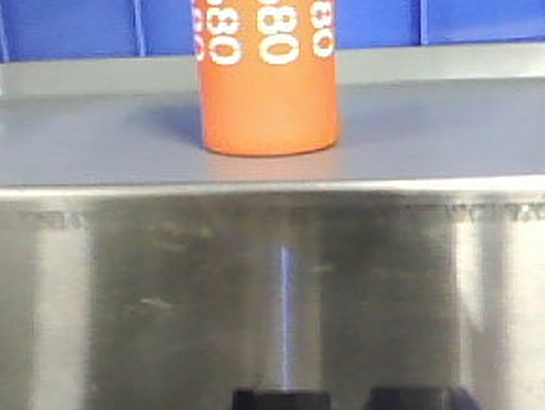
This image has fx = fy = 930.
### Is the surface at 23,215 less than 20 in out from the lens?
Yes

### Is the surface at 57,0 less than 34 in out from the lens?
Yes

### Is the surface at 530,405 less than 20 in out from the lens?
Yes

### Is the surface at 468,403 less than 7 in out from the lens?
Yes

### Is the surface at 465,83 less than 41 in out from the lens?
Yes

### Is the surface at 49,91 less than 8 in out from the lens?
No

